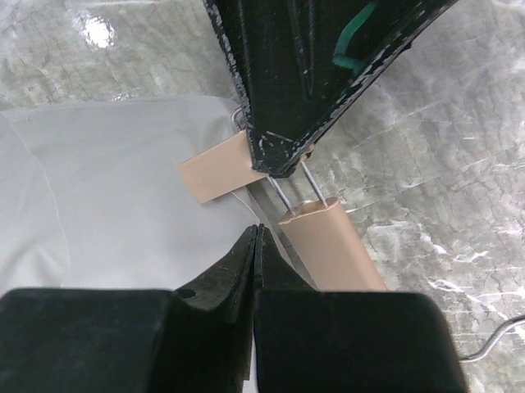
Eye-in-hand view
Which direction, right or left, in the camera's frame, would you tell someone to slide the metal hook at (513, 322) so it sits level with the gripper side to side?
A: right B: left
B
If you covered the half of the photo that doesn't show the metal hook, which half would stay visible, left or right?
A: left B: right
B
